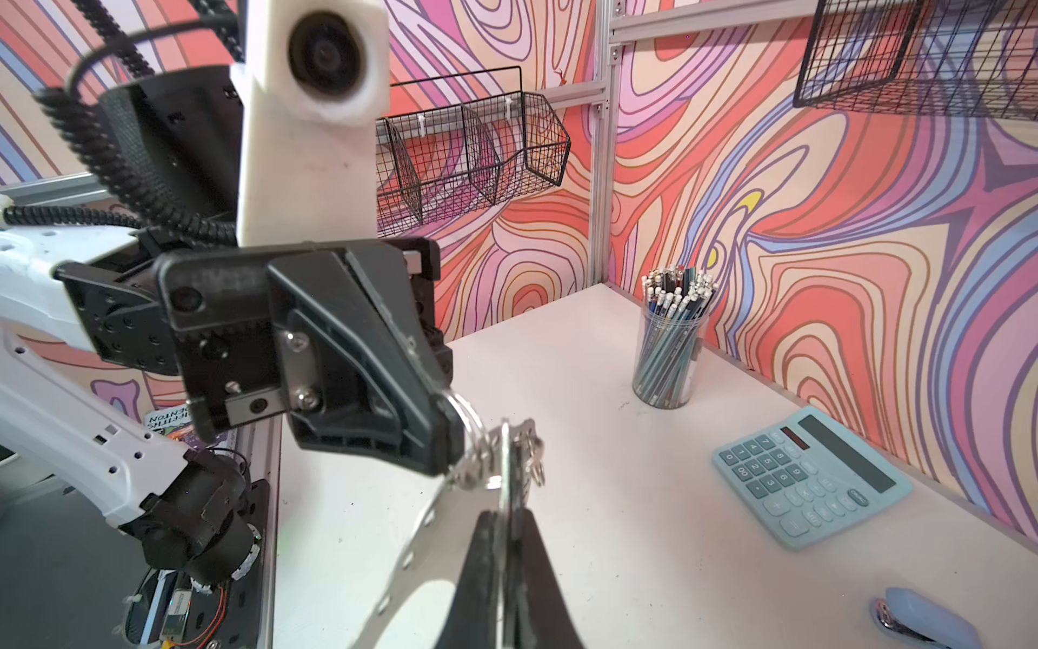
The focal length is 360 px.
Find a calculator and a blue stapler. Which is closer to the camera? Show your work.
Calculator: at (809, 476), depth ≈ 41.9 cm
Blue stapler: at (906, 616), depth ≈ 31.7 cm
Depths: 31.7 < 41.9
Closer to the camera: blue stapler
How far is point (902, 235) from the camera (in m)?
0.411
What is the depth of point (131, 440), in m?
0.335
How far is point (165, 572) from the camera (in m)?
0.422
